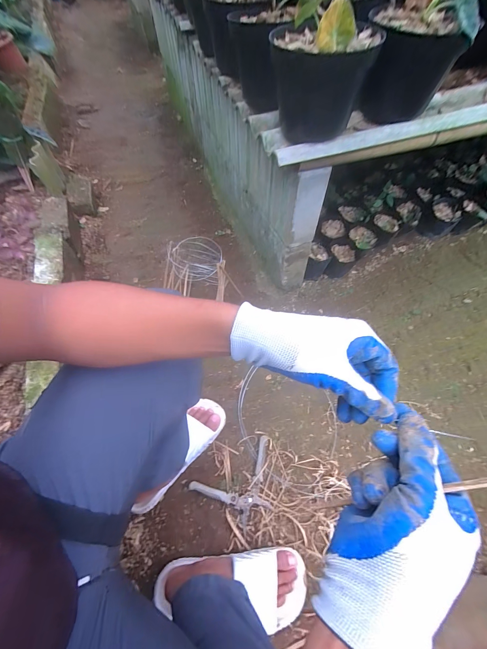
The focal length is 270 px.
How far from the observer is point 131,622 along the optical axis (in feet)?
1.00

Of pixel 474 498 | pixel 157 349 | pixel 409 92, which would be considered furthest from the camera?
pixel 474 498

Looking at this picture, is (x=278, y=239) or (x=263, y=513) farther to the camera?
(x=278, y=239)

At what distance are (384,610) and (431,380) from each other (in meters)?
0.70

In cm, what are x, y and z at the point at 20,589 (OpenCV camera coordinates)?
(-16.8, 20.1, 20.6)

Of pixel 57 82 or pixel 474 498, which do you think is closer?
pixel 474 498

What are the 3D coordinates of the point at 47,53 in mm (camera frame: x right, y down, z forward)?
(-1163, -1604, 1616)

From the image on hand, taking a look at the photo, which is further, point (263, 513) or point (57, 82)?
point (57, 82)

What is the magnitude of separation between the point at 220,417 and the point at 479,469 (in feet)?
1.97

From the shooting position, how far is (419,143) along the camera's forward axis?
52.8 cm

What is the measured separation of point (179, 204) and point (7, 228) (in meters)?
0.60

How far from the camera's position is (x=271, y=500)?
2.015ft

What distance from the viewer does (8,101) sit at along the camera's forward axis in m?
0.85

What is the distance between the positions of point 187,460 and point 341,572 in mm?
494

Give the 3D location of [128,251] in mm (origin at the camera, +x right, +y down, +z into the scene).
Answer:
(-419, -267, 998)

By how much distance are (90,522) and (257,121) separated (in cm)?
73.5

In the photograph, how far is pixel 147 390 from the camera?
1.259 feet

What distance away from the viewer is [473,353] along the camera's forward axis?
74.0 cm

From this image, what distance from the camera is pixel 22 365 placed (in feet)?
2.26

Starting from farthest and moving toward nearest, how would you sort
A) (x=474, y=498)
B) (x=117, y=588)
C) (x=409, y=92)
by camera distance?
1. (x=474, y=498)
2. (x=409, y=92)
3. (x=117, y=588)

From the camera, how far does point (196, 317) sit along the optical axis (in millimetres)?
260

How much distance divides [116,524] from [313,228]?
2.172 ft

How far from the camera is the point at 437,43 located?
401mm
